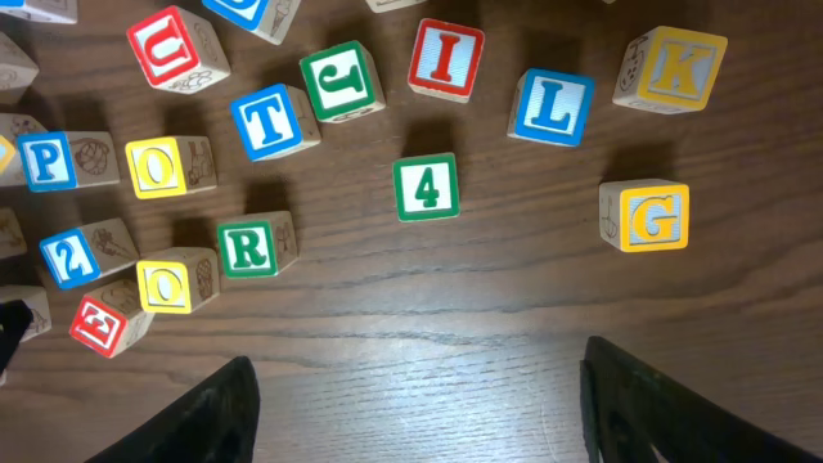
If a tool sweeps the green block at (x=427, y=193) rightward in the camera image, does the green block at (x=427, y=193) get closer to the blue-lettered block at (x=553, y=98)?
yes

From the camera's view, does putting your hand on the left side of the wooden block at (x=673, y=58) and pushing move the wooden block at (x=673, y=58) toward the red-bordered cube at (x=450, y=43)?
no

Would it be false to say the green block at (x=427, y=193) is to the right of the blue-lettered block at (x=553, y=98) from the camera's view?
yes

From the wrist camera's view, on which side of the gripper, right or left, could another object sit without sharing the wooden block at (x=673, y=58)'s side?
left

